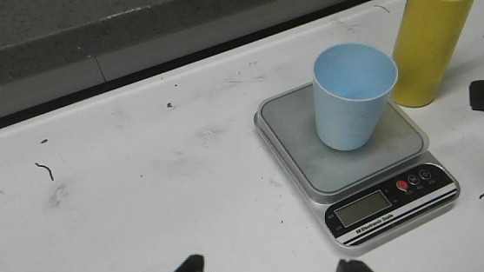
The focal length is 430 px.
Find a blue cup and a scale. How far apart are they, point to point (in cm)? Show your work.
Blue cup: at (354, 74), depth ≈ 42.0 cm
Scale: at (369, 193), depth ≈ 42.4 cm
Difference across the image ≈ 11.8 cm
Depth difference = 42.4 − 42.0 = 0.4 cm
Total distance = √(difference across the image² + depth difference²) = √(11.8² + 0.4²) = 11.8 cm
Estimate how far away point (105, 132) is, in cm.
50.3
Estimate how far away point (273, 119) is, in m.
0.462
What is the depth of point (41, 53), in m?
0.462
